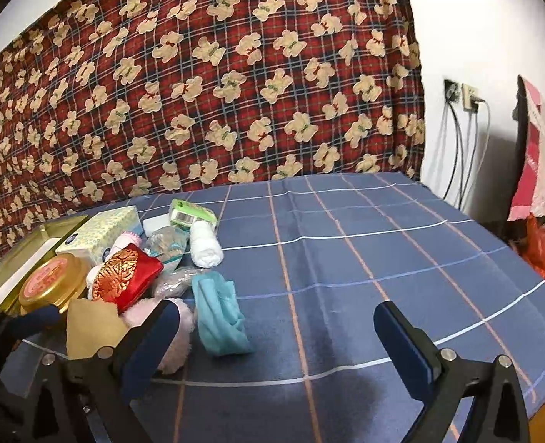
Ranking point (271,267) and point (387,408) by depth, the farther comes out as point (271,267).
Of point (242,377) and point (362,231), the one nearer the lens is point (242,377).
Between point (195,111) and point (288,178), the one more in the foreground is point (195,111).
